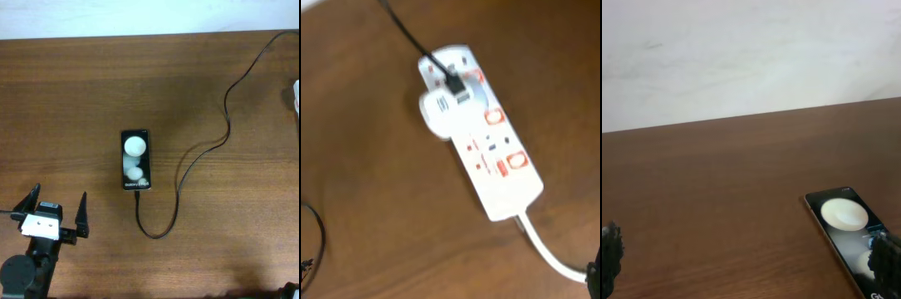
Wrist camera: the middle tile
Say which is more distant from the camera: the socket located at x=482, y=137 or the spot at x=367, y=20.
the spot at x=367, y=20

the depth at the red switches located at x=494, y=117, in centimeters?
33.8 centimeters

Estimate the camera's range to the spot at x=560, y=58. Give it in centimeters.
37.0 centimeters

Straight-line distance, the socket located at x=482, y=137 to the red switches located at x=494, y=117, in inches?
1.0 inches

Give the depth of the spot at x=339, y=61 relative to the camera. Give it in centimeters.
42.2 centimeters

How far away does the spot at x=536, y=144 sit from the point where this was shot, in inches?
13.8 inches

